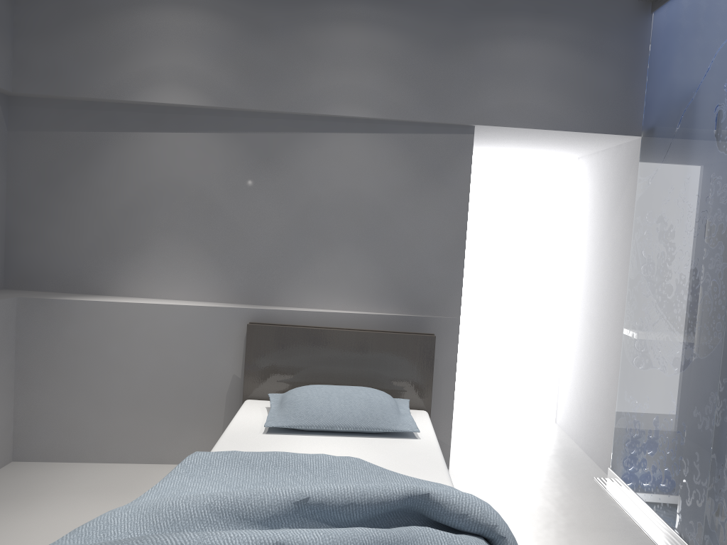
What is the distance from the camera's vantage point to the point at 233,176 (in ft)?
11.8

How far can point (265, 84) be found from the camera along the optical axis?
3480mm

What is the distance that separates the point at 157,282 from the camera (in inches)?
143

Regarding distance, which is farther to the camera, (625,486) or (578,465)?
(578,465)

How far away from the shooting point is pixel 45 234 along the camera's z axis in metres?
3.61

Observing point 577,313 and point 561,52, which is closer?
point 561,52

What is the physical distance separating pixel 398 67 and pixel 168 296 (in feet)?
6.05

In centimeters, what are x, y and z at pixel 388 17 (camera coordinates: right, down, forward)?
(14, -141, 348)

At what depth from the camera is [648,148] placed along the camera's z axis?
136 inches

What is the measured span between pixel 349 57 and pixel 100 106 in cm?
143

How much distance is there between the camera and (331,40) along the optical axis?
348cm

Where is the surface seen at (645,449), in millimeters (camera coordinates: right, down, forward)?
(1461, 917, 3260)

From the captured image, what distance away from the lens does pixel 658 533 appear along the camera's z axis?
9.99 ft

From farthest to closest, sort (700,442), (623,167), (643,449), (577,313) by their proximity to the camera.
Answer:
1. (577,313)
2. (623,167)
3. (643,449)
4. (700,442)

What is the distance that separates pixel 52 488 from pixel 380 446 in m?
1.68

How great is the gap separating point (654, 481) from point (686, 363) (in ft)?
2.18

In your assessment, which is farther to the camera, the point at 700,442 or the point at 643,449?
the point at 643,449

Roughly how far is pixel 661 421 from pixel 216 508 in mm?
2282

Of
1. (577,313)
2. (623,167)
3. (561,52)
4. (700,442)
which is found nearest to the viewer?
(700,442)

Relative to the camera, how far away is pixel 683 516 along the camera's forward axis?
2.86 m

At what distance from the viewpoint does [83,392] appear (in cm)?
343

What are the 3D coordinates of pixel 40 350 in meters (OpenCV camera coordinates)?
(-1.74, 0.42, 3.39)

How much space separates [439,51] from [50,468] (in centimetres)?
310
